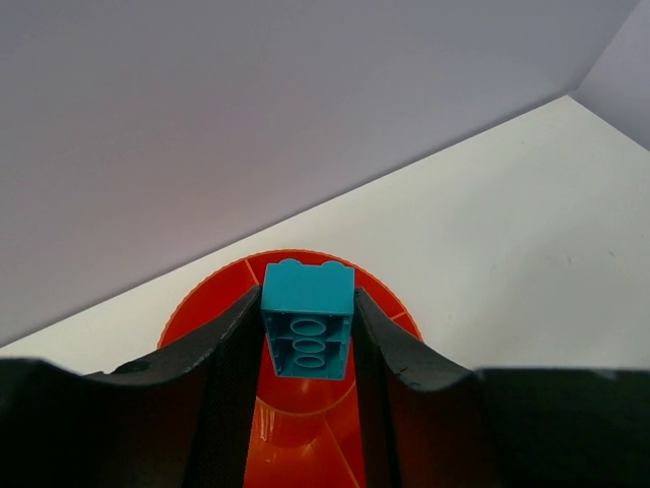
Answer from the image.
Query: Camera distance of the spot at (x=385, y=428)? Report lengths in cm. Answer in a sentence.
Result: The z-distance from the camera to the spot at (x=385, y=428) is 6.7 centimeters.
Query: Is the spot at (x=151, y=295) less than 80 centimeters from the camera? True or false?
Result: true
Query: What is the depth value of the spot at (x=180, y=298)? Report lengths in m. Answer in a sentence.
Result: From where the picture was taken, the spot at (x=180, y=298) is about 0.326 meters away.
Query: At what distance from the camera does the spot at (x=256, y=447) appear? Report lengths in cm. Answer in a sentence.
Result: Looking through the camera, the spot at (x=256, y=447) is about 25.4 centimeters away.
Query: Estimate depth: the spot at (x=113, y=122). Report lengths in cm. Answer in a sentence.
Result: Relative to the camera, the spot at (x=113, y=122) sits at a depth of 21.6 centimeters.
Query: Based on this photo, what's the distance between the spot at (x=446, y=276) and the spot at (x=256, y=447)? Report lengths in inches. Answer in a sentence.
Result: The distance separating the spot at (x=446, y=276) and the spot at (x=256, y=447) is roughly 8.7 inches.
